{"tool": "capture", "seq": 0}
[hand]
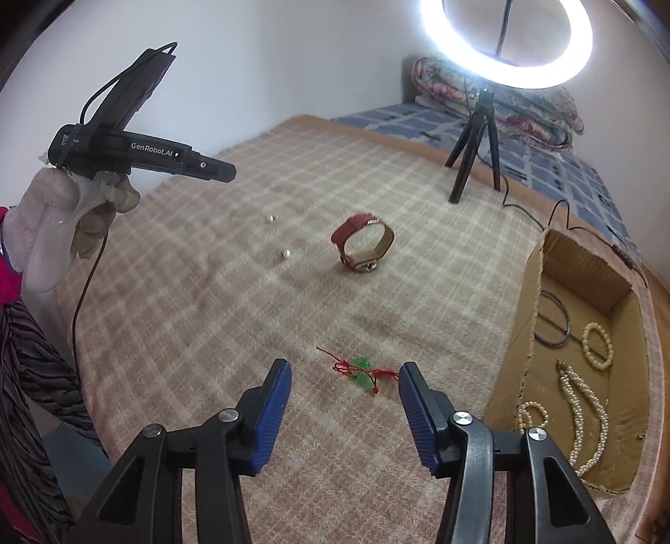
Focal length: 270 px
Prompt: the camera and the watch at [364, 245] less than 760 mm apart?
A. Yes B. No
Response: A

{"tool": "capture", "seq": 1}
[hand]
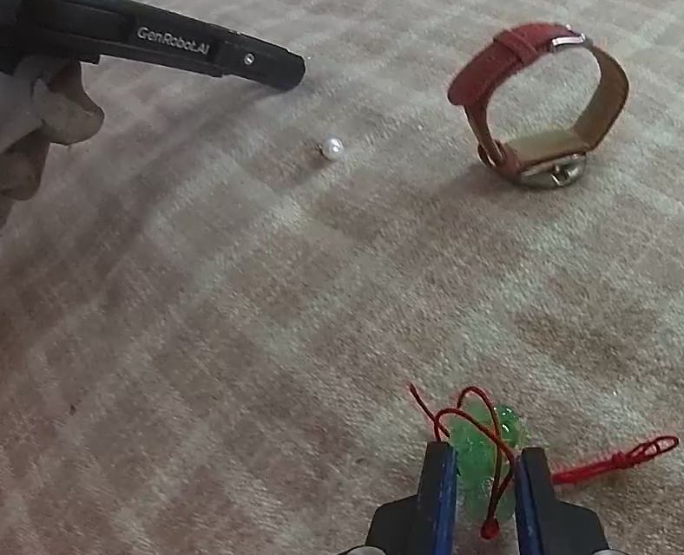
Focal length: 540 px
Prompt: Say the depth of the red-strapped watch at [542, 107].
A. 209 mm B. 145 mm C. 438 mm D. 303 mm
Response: A

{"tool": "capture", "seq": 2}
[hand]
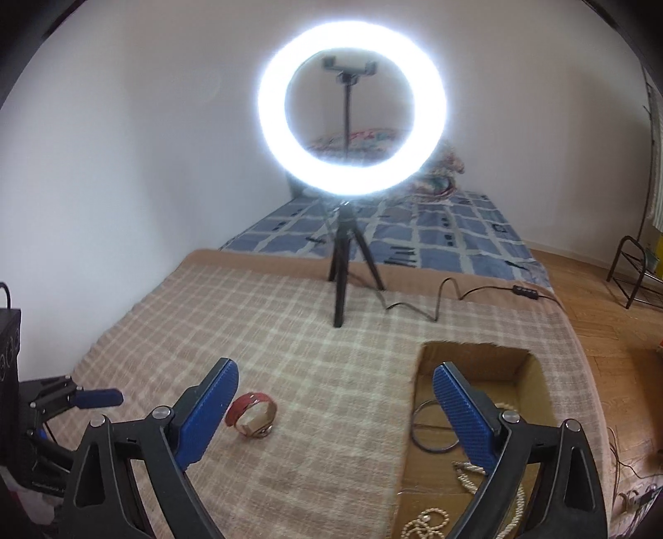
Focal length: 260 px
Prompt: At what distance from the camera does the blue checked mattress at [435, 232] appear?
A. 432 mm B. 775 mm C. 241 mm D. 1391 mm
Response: B

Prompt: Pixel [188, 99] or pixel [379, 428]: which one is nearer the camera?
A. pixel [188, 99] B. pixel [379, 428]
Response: B

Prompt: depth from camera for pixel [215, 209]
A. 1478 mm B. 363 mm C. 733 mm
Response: C

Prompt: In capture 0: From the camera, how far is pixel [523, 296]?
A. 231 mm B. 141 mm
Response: A

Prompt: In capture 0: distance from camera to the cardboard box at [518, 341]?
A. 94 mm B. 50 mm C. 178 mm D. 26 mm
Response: C

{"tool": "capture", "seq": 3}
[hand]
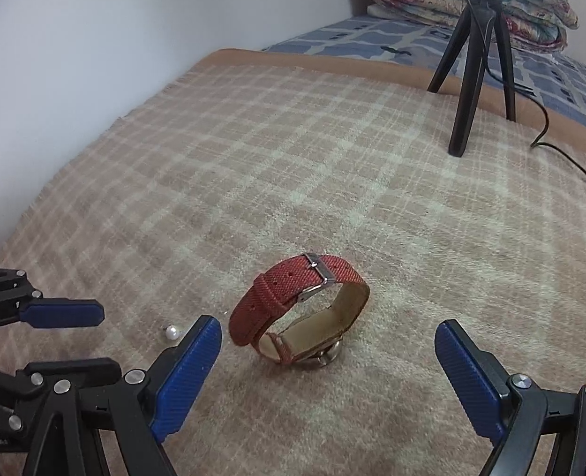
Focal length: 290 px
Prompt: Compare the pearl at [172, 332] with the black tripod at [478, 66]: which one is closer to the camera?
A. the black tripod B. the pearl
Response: B

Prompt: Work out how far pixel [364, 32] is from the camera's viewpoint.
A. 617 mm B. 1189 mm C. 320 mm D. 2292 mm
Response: A

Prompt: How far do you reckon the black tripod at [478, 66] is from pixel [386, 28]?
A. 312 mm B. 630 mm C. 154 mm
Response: B

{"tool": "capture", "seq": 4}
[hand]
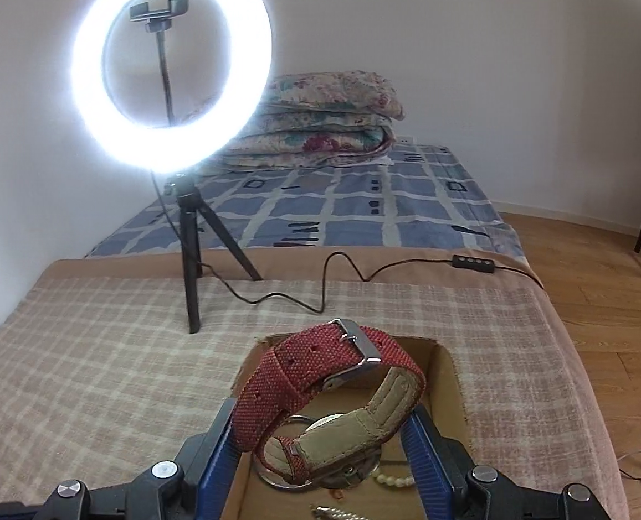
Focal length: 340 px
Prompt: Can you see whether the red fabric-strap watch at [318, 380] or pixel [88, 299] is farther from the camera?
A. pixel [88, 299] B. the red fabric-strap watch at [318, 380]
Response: A

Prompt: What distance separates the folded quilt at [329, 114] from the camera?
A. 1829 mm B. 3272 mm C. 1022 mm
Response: C

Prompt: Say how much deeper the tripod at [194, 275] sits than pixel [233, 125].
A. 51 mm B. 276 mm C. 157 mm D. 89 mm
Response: D

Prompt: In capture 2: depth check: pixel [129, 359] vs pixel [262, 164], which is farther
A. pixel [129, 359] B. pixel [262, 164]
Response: B

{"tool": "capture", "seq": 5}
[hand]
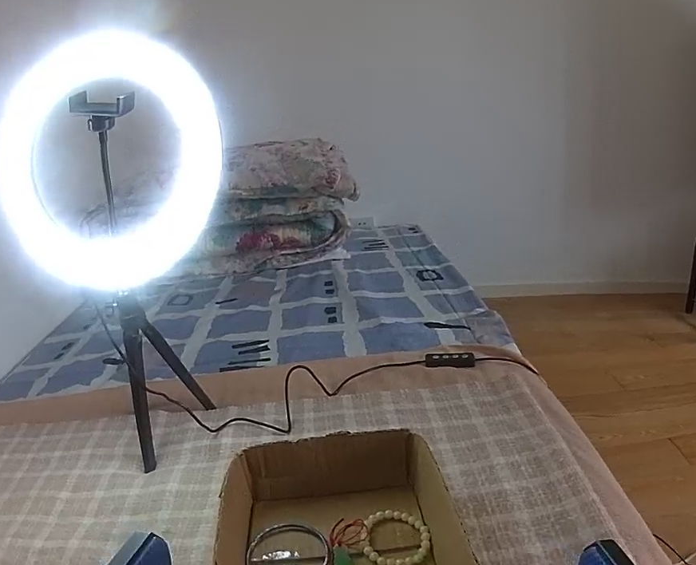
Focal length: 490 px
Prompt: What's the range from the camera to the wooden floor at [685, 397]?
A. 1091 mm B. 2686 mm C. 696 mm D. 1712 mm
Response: A

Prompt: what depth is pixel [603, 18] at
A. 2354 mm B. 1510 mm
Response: B

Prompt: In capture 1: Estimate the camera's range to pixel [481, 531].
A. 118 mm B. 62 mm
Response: A

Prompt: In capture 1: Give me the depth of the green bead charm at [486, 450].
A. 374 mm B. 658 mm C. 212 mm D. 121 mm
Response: D

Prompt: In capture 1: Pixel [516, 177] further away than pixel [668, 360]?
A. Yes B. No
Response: A

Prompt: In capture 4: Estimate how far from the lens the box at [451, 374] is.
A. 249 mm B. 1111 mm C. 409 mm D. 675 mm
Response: A

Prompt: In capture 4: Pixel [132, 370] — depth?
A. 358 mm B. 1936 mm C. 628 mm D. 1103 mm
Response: A

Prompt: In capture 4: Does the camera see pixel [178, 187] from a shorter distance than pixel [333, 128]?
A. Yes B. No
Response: A

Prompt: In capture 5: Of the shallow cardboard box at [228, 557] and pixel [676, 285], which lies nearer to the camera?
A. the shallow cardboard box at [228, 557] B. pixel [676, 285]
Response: A

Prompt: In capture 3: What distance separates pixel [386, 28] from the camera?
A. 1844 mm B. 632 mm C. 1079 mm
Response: B

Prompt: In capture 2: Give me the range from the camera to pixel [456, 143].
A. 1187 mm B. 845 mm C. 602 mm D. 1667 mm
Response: A

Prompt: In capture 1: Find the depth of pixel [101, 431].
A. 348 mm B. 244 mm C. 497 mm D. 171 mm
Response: D

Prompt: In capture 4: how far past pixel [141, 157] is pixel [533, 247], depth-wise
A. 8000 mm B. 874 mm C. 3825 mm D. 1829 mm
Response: B

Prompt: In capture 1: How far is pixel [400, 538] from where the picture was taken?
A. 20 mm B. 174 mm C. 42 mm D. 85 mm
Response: D

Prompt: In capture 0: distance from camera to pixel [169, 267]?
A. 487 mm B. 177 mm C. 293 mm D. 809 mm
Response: C

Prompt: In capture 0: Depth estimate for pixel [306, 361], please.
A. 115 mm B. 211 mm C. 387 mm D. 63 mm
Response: B

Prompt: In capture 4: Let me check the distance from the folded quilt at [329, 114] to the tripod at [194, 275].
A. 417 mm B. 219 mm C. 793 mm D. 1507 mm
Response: C

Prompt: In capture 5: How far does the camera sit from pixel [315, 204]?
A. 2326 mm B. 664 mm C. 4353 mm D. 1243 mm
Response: D

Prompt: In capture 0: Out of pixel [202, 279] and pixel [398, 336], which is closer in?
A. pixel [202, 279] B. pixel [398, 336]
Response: B

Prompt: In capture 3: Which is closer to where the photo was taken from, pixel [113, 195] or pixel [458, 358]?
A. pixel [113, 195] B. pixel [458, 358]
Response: B

